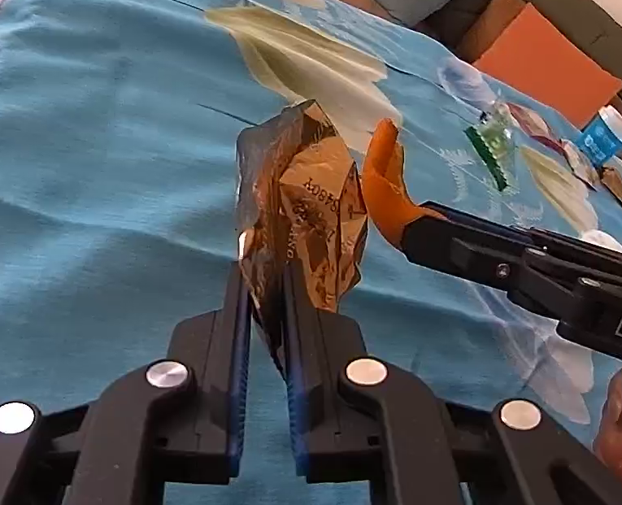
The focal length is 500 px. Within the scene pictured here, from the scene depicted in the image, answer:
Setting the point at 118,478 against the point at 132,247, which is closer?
the point at 118,478

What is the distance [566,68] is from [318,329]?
1.508m

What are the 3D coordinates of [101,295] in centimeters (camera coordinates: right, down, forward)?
(-6.4, 1.5, 14.5)

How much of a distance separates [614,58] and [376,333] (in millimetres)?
1595

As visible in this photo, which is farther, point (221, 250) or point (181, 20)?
point (181, 20)

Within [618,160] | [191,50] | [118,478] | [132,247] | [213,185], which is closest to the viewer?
[118,478]

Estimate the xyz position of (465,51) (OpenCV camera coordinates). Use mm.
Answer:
(529, -642, 1511)

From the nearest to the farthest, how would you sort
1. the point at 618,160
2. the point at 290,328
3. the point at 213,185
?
the point at 290,328
the point at 213,185
the point at 618,160

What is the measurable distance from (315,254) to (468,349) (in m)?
0.151

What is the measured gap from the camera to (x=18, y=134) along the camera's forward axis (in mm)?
159

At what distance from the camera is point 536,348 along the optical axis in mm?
274

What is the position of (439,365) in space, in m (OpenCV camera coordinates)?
(0.059, 0.054, 0.222)

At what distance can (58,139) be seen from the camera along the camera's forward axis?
17.0 cm

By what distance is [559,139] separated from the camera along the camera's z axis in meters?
0.540

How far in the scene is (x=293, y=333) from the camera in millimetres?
97

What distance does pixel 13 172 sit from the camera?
14.9cm

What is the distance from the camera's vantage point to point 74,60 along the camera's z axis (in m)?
0.196

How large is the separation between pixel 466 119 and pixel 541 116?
0.677 ft

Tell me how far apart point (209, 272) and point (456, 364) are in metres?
0.128

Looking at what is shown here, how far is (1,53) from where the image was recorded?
17.6cm

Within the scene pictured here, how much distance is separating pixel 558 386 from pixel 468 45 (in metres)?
1.497

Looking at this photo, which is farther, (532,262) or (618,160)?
(618,160)

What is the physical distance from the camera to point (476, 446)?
0.239 feet
